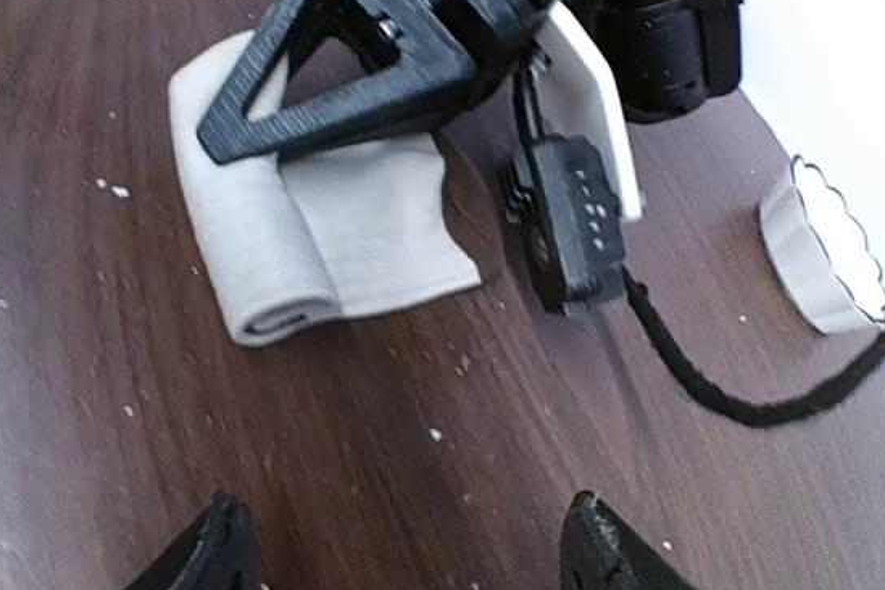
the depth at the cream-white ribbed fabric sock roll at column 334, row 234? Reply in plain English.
About 17.3 centimetres.
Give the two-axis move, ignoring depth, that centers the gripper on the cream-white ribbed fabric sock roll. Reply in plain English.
Go 2.2 centimetres to the left and 1.7 centimetres up.
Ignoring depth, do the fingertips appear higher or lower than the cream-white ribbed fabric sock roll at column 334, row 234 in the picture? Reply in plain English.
In the picture, the fingertips appear lower than the cream-white ribbed fabric sock roll at column 334, row 234.
